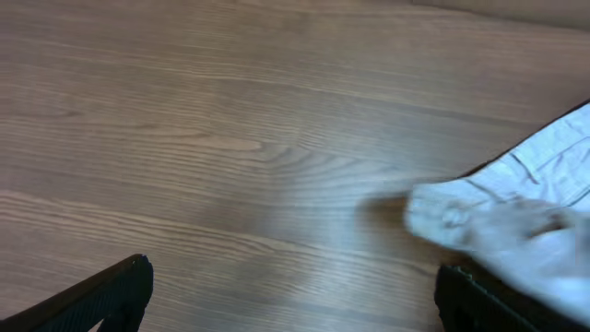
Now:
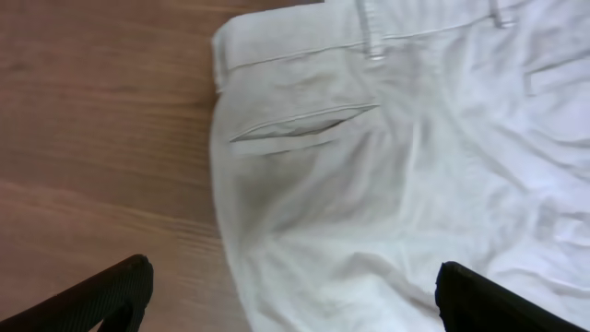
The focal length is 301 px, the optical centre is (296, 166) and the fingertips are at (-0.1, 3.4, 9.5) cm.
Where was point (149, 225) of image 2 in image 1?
[151, 229]
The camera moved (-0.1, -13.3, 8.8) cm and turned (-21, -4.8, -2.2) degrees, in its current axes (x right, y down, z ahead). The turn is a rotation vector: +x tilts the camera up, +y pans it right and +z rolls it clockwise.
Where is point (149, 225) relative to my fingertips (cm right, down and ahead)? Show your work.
In image 1: (151, 229)
Lens distortion: small
Without the rotation = (151, 229) rotated by (21, 4.8, 2.2) degrees = (182, 112)
Parallax in y = 112 − 225 = -113 px
Pixels from centre = 112 − 166 = -54 px
Depth = (focal length × move down − pixels from centre × move ahead) / parallax = (301 × (-13.3) − (-54) × 8.8) / (-113) = (-4003.3 − (-475.2)) / (-113) = -3528.1 / (-113) = 31.2 cm
Right of the camera = (x − centre x) × depth / focal length = (149 − 296) × 31.2 / 301 = -15.2 cm
Down from the camera = (y − centre y) × depth / focal length = (225 − 166) × 31.2 / 301 = 6.1 cm
Offset = (right, down, depth) − fingertips = (-15.2, 6.1, 31.2) − (-0.1, 3.4, 9.5) = (-15.1, 2.7, 21.7) cm
Between the fingers? no
